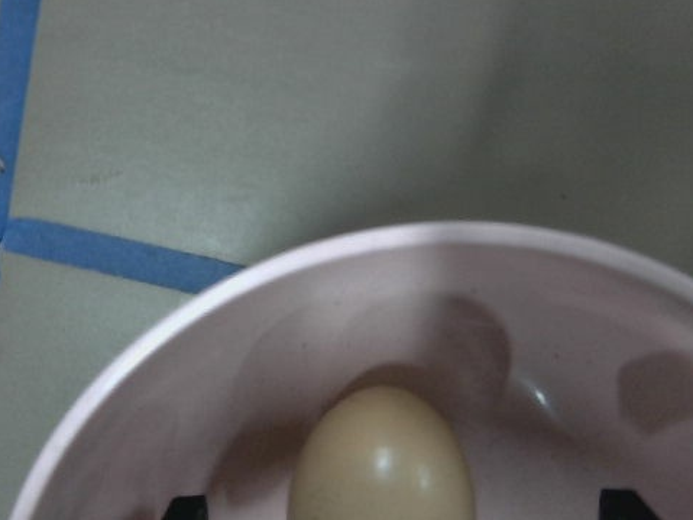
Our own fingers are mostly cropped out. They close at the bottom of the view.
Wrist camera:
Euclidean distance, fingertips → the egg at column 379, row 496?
0.021 m.
